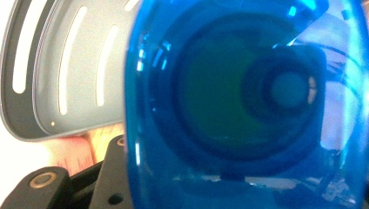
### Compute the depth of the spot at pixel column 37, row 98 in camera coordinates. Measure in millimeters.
200

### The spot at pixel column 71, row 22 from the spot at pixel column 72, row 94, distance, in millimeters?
78

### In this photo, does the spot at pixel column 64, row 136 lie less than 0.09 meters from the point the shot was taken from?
no

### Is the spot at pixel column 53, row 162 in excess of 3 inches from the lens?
yes

